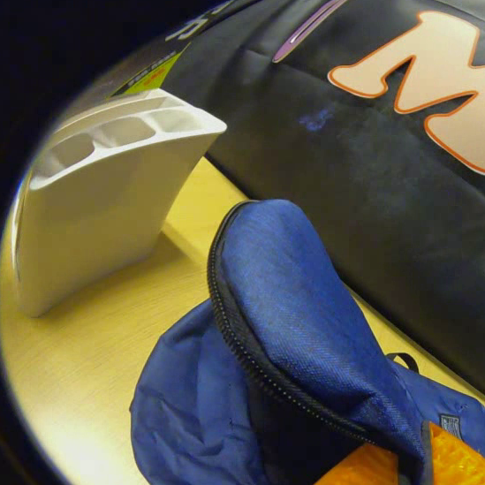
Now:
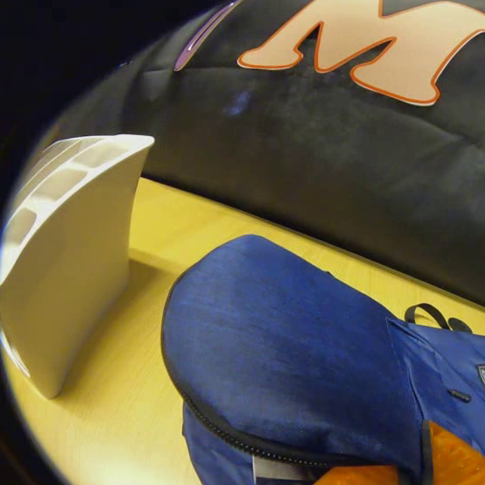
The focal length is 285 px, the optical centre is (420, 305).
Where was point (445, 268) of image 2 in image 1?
[455, 346]
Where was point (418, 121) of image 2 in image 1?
[474, 190]
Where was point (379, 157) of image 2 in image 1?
[427, 220]
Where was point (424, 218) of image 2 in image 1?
[451, 292]
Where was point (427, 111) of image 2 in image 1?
out of view
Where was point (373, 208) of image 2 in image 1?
[404, 268]
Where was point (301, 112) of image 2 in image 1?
[369, 152]
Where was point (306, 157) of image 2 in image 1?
[359, 199]
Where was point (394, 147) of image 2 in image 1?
[444, 214]
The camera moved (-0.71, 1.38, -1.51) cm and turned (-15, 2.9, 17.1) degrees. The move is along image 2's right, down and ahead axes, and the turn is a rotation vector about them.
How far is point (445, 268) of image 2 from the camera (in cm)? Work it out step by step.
Match in image 1: (455, 346)
Lens distortion: too large to triangulate
Estimated depth ≈ 60.6 cm
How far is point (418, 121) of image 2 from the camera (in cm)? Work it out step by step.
Match in image 1: (474, 190)
Lens distortion: too large to triangulate
Estimated depth ≈ 38.3 cm
